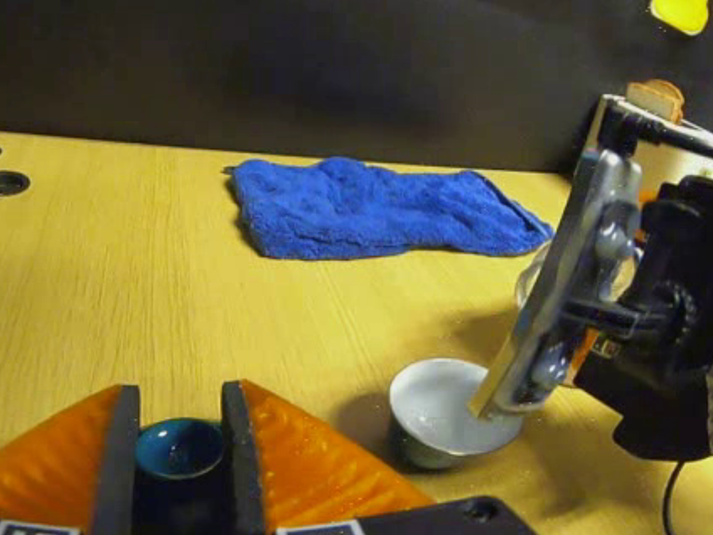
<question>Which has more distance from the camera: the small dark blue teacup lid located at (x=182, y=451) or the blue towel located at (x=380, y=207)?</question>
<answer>The blue towel</answer>
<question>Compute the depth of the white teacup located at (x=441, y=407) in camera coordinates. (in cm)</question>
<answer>31.6 centimeters</answer>
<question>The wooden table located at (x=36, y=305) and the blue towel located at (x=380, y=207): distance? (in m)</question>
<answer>0.353 meters</answer>
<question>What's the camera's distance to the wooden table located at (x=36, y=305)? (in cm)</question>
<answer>32.8 centimeters</answer>
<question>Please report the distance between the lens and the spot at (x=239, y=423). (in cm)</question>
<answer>12.6 centimeters</answer>
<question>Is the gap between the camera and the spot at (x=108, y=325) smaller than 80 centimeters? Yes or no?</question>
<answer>Yes</answer>
